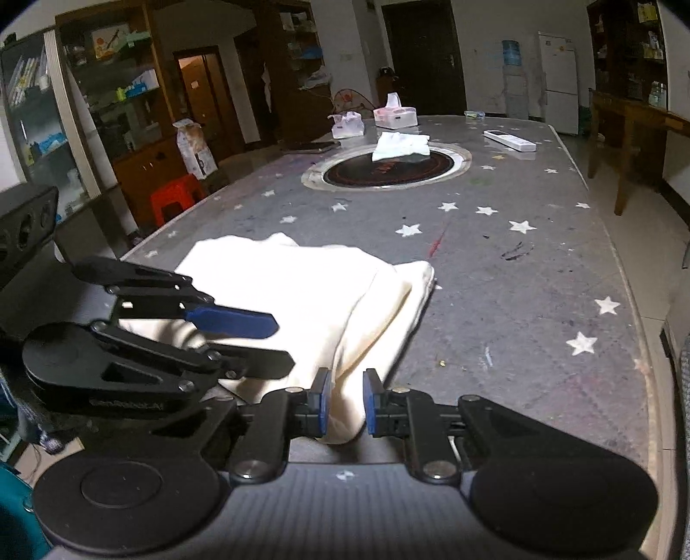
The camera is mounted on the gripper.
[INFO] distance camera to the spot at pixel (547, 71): 2.67 metres
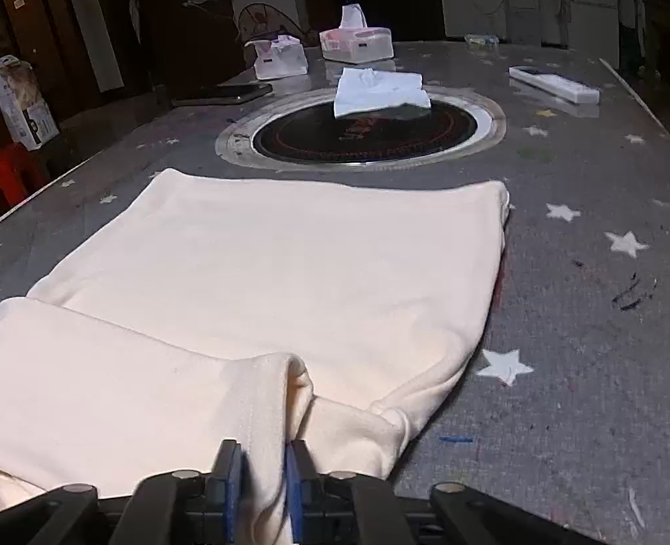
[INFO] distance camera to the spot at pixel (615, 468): 0.16 metres
